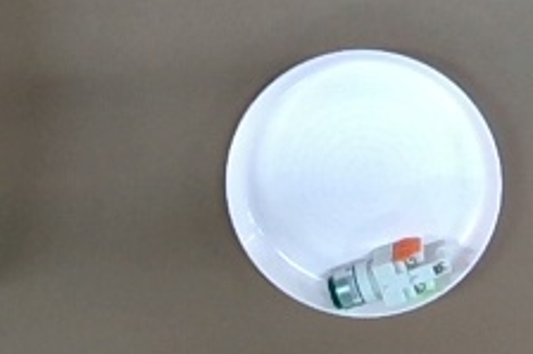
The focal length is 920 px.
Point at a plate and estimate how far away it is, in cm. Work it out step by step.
Pixel: (365, 150)
Opposite edges: (227, 184), (500, 184)
Size in the image = 500 - 227 = 273 px
Real size ~ 18.4 cm
Distance = focal length * real size / size in the image = 920 * 18.4 / 273 = 62.0 cm
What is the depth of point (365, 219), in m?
0.631
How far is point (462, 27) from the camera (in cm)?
61.4
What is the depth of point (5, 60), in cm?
62.6
